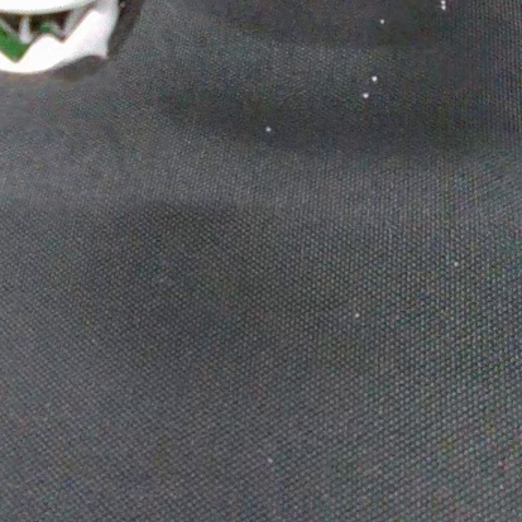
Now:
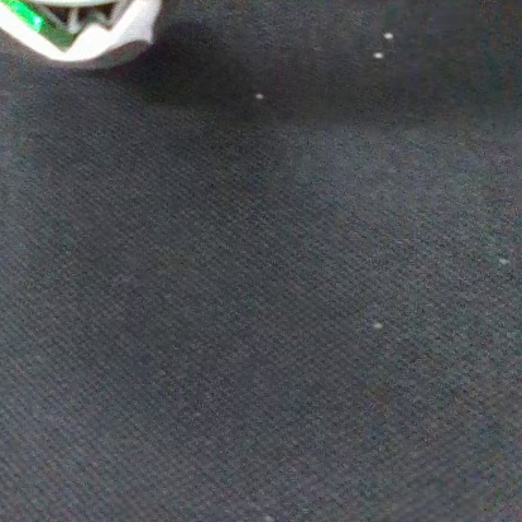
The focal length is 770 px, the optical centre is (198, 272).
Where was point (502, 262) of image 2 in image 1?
[455, 264]
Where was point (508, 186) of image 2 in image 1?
[464, 204]
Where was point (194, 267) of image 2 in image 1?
[214, 270]
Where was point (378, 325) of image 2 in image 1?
[357, 314]
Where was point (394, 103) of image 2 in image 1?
[376, 135]
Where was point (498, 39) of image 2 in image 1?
[463, 81]
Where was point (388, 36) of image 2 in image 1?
[375, 78]
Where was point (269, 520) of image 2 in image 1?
[271, 461]
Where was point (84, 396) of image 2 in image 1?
[130, 370]
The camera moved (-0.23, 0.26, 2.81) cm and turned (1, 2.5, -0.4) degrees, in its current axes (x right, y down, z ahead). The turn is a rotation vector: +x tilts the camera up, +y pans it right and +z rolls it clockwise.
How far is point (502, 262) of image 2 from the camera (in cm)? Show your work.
Same point in image 1: (455, 264)
Lens distortion: small
Corrected for the turn = (455, 264) rotated by (-1, -2.5, 0.4) degrees = (418, 279)
Shift in x = 418 - 502 = -84 px
Pixels from centre = 418 - 198 = 220 px
Depth = (focal length · move right - pixels from centre · move ahead) / shift = (770 · (-0.23) - 220 · 2.81) / (-84) = (-177.1 - 618.2) / (-84) = -795.3 / (-84) = 9.5 cm
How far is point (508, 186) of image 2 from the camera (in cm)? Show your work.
Same point in image 1: (464, 204)
Lens distortion: small
Corrected for the turn = (464, 204) rotated by (-1, -2.5, 0.4) degrees = (427, 220)
Shift in x = 427 - 508 = -81 px
Pixels from centre = 427 - 198 = 229 px
Depth = (focal length · move right - pixels from centre · move ahead) / shift = (770 · (-0.23) - 229 · 2.81) / (-81) = (-177.1 - 643.49) / (-81) = -820.59 / (-81) = 10.1 cm
